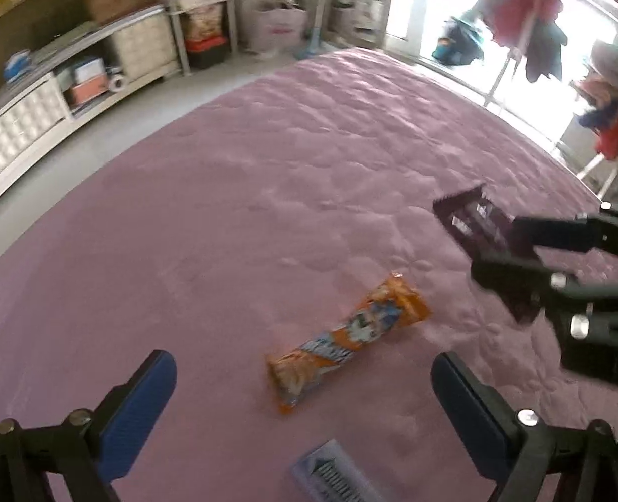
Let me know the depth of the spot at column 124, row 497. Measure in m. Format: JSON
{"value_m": 0.123}
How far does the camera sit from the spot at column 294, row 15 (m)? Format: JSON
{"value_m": 1.206}
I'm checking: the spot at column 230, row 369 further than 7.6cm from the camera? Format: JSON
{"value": true}
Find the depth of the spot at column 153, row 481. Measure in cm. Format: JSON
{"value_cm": 13.4}
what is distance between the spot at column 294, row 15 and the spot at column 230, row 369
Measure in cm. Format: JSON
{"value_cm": 161.9}
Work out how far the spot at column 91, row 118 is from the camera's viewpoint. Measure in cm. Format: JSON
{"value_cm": 103.4}
